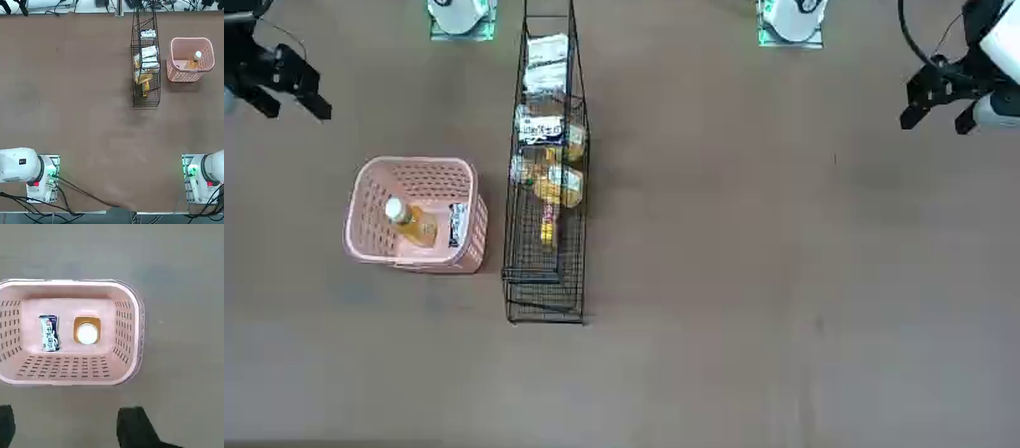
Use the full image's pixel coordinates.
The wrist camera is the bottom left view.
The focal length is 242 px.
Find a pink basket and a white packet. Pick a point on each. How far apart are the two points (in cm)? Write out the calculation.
Pink basket: at (63, 370), depth ≈ 52.6 cm
White packet: at (47, 334), depth ≈ 59.2 cm
Difference in the image plane ≈ 9.0 cm
Depth difference = 59.2 - 52.6 = 6.6 cm
Distance = √(difference in the image plane² + depth difference²) = √(9.0² + 6.6²) = 11.2 cm
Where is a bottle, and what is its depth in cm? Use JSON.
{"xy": [86, 334], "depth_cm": 44.8}
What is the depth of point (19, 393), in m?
0.640
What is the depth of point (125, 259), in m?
0.590
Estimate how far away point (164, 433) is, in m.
0.653
